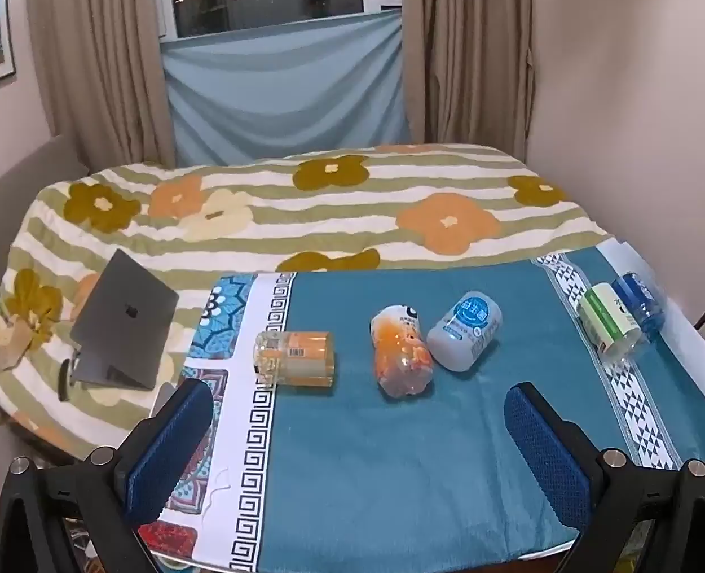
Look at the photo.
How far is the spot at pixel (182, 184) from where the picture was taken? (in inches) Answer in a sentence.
The camera is separated from the spot at pixel (182, 184) by 46.1 inches.
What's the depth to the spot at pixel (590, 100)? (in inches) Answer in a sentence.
The spot at pixel (590, 100) lies at roughly 34.3 inches from the camera.
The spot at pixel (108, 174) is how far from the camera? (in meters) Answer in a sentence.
From where the picture was taken, the spot at pixel (108, 174) is about 1.123 meters away.
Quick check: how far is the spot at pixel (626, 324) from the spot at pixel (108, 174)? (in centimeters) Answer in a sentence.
The spot at pixel (626, 324) and the spot at pixel (108, 174) sit about 163.9 centimeters from each other.
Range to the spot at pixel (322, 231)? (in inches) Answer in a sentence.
The distance from the camera to the spot at pixel (322, 231) is 36.1 inches.
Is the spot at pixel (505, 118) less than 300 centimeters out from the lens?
Yes.
